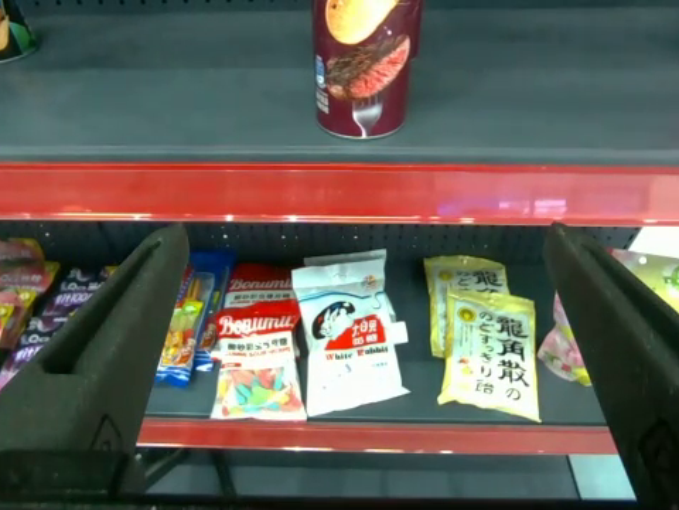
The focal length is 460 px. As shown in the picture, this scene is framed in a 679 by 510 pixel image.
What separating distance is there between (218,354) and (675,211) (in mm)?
563

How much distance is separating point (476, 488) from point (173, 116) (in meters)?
0.905

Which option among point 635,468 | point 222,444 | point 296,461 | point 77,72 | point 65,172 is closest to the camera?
point 635,468

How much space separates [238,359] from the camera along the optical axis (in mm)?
639

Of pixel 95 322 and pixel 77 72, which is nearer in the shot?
pixel 95 322

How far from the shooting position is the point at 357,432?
61.1 cm

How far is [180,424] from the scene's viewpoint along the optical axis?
1.993 feet

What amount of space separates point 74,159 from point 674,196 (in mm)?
411

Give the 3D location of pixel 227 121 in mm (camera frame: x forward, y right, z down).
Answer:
(339, -84, -99)

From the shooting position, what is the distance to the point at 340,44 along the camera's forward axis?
0.918 feet

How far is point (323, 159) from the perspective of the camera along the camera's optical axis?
308 millimetres

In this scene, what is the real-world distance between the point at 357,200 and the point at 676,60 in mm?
342

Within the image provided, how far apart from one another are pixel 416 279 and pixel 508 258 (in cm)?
16.5

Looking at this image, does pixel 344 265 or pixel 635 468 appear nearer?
pixel 635 468

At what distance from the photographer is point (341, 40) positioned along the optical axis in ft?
0.911

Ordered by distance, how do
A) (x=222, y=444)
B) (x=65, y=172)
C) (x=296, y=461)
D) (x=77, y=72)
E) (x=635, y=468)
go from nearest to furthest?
(x=635, y=468), (x=65, y=172), (x=77, y=72), (x=222, y=444), (x=296, y=461)

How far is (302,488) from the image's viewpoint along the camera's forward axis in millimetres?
922

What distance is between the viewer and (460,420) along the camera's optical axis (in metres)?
0.610

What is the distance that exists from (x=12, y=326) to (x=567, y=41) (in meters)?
0.817

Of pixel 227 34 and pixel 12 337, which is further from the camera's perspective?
pixel 12 337

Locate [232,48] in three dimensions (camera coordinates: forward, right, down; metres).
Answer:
(0.443, -0.105, -0.200)

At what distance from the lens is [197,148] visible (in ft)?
1.018

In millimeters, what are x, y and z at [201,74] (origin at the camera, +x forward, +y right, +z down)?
(401, -122, -158)
